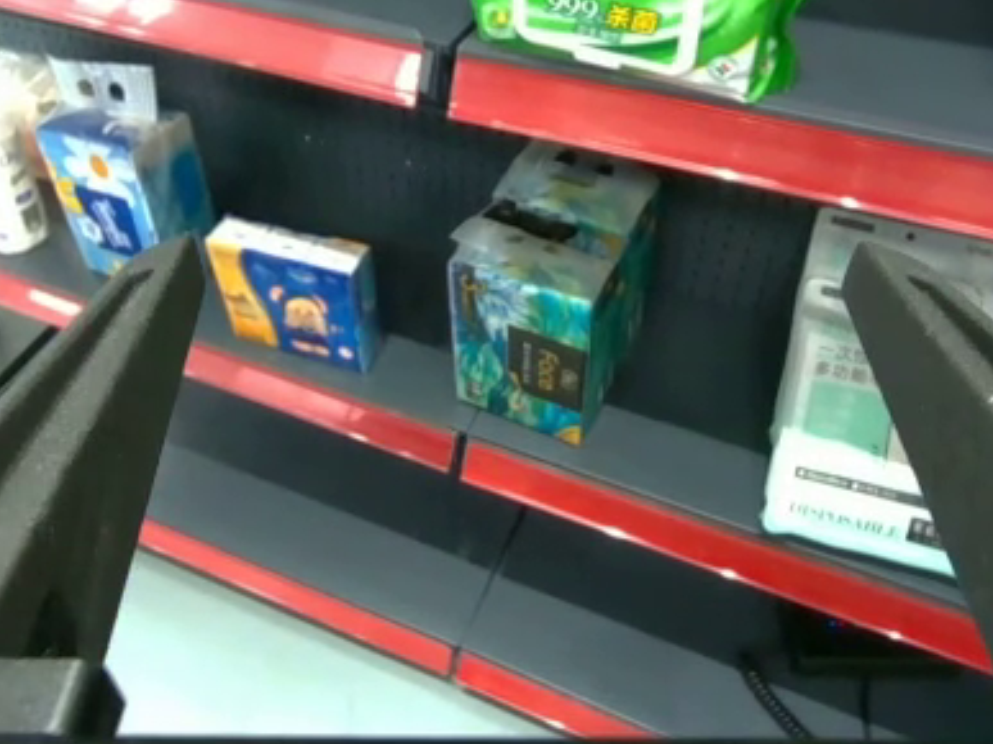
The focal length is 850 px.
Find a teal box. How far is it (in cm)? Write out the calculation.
Position in the image: (127, 173)
Edge pixels: (60, 201), (197, 150)
Span in the image = √((197 − 60)² + (201 − 150)²) = 146 px
Real span ≈ 14.8 cm
Depth = focal length × real span ÷ span in the image = 850 × 14.8 ÷ 146 = 86.2 cm
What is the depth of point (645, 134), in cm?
50.2
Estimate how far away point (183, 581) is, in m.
1.095
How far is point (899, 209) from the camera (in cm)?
46.5
